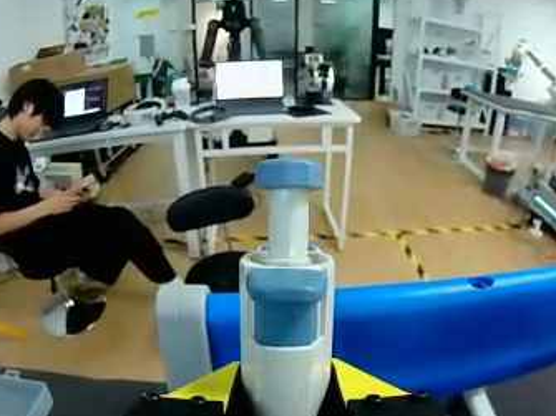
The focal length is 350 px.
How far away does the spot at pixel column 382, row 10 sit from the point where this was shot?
Estimated at 482.4 cm.
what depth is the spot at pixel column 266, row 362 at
8.0 cm from the camera.
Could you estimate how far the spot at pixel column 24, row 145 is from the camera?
That's 111.6 cm.
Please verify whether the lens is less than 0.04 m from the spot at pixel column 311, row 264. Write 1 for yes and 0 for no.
0
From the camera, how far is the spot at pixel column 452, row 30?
That's 374.4 cm.
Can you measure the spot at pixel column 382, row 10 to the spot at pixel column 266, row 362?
596.4 cm
